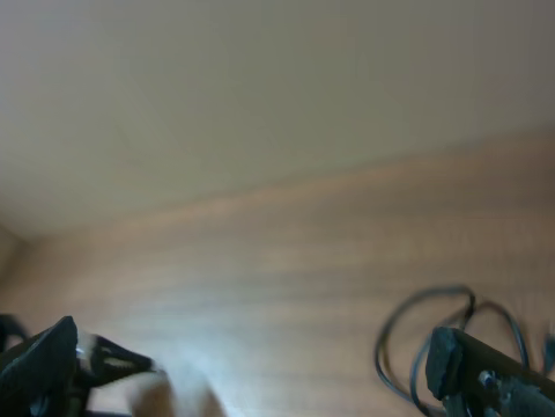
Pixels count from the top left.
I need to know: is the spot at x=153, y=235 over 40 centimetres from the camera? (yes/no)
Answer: yes
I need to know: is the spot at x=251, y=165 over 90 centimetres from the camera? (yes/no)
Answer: no
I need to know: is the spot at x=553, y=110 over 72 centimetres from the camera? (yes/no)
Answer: no
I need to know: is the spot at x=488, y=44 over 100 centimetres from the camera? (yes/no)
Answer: no
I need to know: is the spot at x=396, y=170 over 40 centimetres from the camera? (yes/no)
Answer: yes
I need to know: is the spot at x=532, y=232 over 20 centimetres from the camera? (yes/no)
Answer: yes
